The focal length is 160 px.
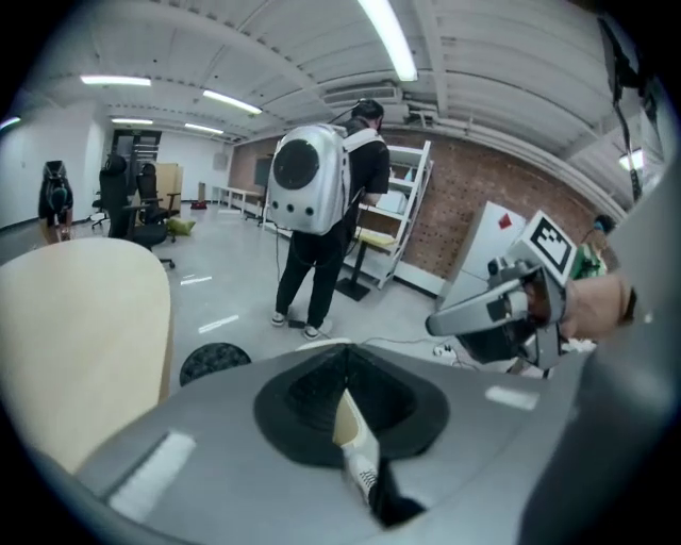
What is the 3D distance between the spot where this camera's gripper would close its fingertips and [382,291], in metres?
2.057

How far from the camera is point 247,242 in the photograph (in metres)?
2.426

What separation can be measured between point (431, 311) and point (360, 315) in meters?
1.062

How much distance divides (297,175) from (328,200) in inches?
5.66

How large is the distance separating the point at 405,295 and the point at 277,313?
1.715 metres

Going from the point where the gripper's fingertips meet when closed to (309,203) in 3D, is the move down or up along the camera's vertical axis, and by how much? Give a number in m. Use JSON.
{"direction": "up", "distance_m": 0.282}

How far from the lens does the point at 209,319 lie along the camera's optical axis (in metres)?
0.922

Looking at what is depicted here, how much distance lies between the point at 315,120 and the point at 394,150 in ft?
8.085

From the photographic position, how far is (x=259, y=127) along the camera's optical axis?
346.0 centimetres

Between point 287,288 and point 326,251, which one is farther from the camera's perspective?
point 287,288

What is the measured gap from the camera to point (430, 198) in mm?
2079

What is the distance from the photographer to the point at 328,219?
60.7 centimetres

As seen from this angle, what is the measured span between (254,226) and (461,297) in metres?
4.080

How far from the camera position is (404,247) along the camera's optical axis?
2.405m

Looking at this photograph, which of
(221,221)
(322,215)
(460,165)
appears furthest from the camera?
(221,221)

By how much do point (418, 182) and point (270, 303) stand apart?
198.7 centimetres

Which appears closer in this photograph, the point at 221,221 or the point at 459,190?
the point at 459,190

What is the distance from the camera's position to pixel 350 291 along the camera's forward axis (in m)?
1.810

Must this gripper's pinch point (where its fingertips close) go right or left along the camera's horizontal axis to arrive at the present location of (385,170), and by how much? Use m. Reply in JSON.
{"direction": "right", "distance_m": 0.218}

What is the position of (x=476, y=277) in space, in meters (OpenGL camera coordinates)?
(1.499, -0.111, -1.479)

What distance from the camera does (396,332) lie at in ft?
4.487

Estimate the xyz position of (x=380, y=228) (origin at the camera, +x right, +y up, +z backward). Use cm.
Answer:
(64.1, 64.3, -255.6)

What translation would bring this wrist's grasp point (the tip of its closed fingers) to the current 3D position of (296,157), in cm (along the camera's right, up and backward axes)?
(-16.8, 44.5, -38.3)

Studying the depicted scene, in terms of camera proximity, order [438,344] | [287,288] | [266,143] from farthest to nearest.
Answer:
[266,143]
[438,344]
[287,288]

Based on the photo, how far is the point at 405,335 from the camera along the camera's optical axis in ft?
4.429

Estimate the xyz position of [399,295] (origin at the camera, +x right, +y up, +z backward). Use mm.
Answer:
(789, -381, -2089)

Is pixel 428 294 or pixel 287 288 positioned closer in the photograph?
pixel 287 288
